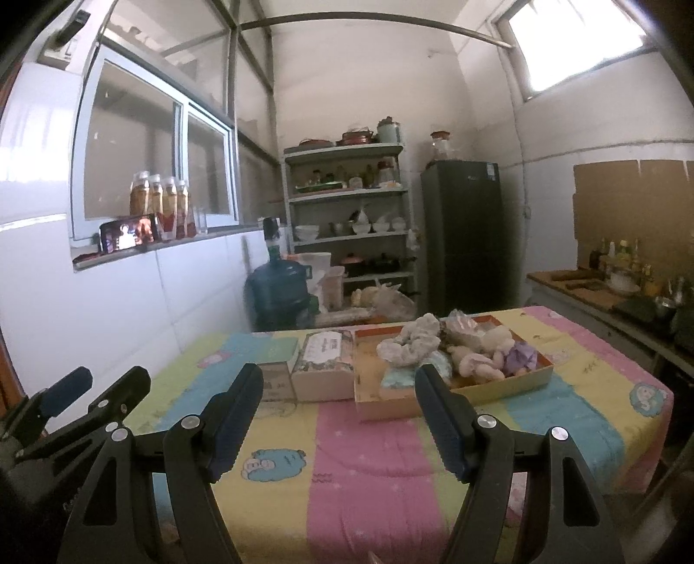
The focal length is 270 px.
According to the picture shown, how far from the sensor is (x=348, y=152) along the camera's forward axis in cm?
202.7

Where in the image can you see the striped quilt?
[369,455]

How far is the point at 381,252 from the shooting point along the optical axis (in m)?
2.347

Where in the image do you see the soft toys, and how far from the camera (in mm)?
[469, 352], 372 mm

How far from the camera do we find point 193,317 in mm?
698

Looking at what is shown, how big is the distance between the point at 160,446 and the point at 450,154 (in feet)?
8.314

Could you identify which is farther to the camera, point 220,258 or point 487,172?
point 487,172

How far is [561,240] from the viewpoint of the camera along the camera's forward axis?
134.8 cm

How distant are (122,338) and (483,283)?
226.4cm

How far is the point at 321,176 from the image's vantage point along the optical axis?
2.261 meters

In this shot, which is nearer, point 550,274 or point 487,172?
point 550,274

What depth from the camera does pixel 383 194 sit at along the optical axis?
85.08 inches

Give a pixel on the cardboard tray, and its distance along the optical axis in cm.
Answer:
(390,408), 31.0 cm

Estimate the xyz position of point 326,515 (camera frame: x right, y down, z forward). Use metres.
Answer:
(-0.014, 0.206, 0.189)

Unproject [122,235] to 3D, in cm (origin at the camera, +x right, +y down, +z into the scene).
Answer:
(-47.9, -13.3, 43.0)

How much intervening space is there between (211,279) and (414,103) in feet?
8.233

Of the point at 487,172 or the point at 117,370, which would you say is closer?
the point at 117,370

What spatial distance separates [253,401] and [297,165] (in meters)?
2.442

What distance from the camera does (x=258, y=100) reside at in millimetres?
1757

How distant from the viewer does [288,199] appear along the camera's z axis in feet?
6.485
